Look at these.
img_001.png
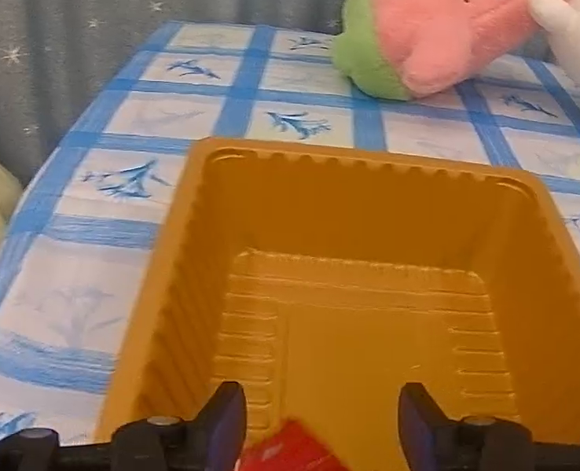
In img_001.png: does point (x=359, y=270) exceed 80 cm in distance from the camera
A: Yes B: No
B
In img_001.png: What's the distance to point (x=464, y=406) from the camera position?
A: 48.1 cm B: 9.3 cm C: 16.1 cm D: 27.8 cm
D
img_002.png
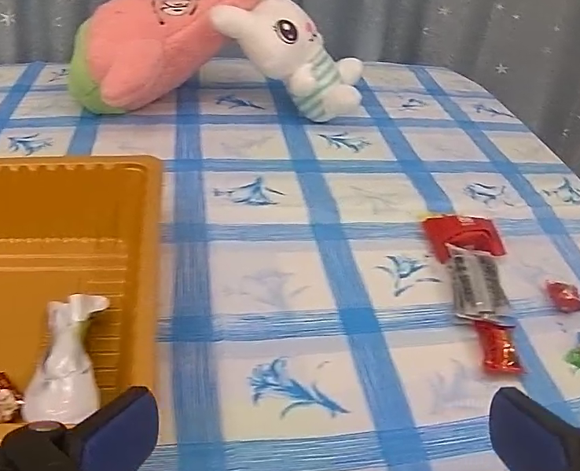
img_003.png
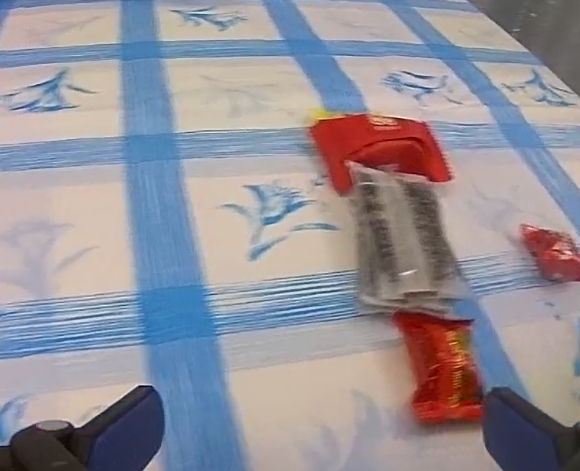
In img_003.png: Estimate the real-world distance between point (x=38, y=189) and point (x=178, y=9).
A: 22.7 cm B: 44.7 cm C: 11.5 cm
A
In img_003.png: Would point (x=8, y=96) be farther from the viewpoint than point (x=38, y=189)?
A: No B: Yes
B
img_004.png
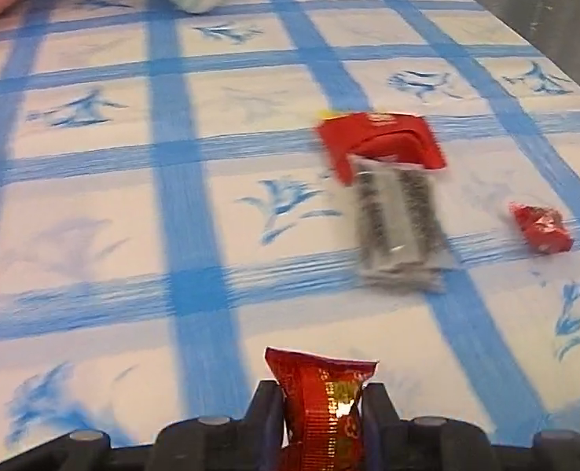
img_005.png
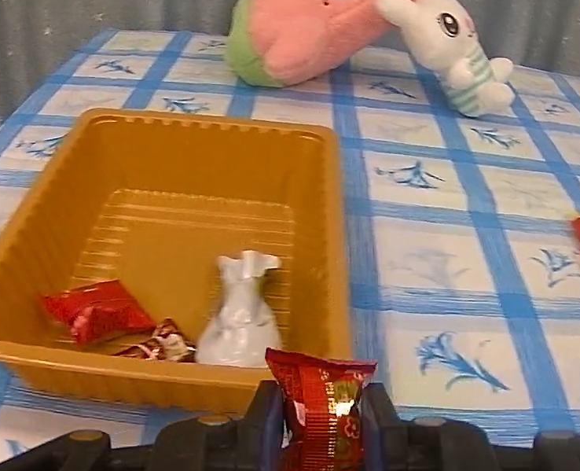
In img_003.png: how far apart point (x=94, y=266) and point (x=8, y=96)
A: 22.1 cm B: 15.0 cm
B
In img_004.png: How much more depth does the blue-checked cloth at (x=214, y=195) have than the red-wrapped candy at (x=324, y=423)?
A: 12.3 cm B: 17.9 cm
B
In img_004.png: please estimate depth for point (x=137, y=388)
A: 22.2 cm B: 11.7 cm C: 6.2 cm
A
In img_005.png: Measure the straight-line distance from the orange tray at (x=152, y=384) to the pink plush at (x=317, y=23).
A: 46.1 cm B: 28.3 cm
A
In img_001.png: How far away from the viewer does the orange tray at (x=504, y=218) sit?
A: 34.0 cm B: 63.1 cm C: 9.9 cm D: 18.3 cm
A
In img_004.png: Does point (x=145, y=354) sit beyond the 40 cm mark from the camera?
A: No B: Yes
A
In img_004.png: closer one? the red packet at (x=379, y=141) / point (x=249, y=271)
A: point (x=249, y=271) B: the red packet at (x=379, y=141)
A
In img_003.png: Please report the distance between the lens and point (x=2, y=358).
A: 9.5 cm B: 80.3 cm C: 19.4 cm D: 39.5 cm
C
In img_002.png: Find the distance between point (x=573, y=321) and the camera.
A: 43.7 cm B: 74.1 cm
A
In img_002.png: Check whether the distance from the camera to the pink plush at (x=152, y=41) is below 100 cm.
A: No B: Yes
B
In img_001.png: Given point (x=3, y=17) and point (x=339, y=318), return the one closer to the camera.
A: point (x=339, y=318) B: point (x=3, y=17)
A
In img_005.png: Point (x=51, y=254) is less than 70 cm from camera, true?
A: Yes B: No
A
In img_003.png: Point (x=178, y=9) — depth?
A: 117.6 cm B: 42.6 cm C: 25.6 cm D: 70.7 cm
B
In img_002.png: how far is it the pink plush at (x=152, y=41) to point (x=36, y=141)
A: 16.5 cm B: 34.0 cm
A
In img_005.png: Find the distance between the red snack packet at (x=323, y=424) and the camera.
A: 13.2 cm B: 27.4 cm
A
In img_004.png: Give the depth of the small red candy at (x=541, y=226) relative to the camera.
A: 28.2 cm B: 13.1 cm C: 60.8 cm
A
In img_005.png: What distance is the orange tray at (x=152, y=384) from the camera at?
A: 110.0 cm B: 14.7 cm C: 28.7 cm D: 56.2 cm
C
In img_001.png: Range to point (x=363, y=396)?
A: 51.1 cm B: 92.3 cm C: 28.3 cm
C
